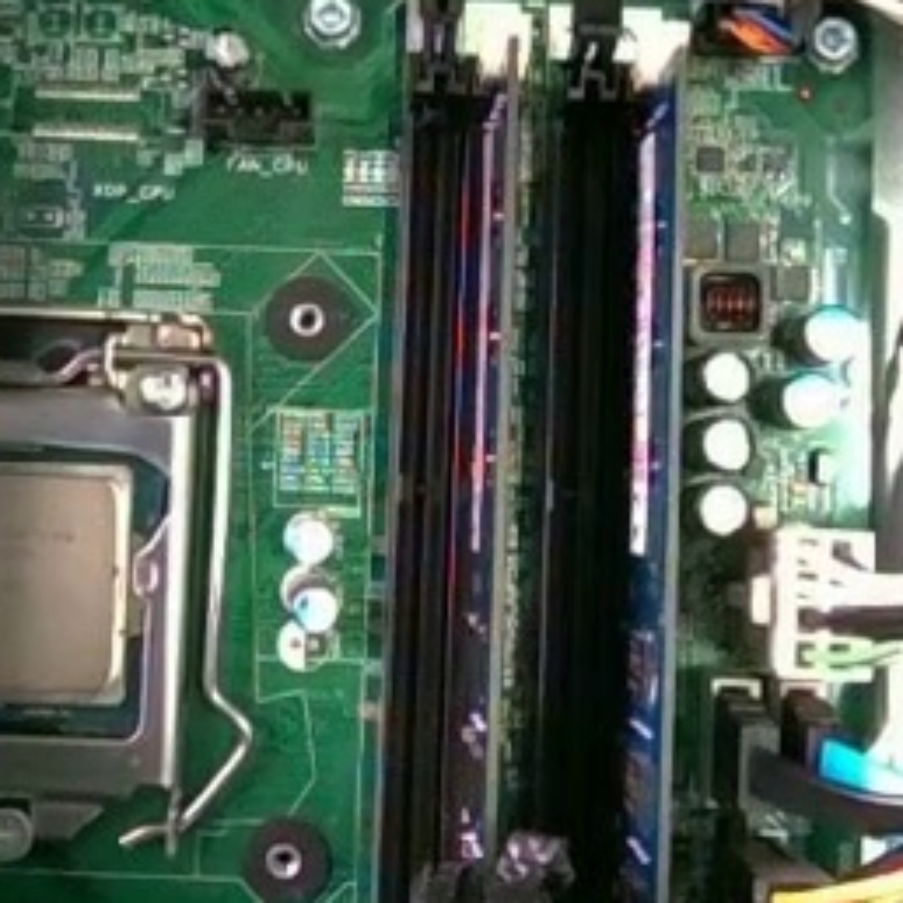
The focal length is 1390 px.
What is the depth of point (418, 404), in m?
0.194
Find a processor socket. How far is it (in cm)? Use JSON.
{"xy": [12, 586], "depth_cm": 18.7}
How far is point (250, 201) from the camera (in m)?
0.198
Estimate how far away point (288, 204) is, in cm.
19.8
